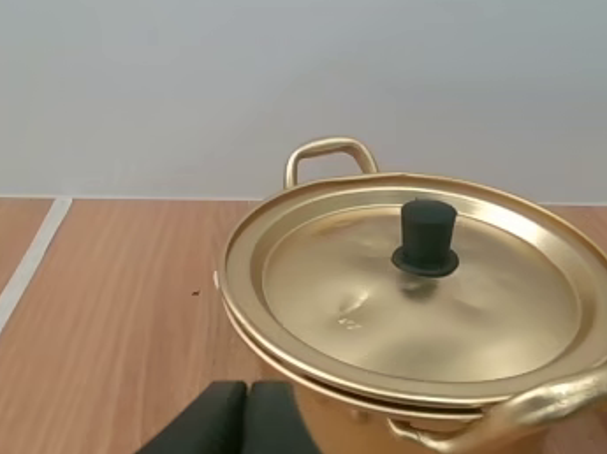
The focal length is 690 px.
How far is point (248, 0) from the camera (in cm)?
42.7
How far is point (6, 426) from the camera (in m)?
0.306
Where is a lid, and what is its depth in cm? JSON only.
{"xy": [403, 287], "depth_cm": 27.5}
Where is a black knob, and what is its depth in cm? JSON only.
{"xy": [426, 252], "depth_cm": 28.0}
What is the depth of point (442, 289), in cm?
27.4
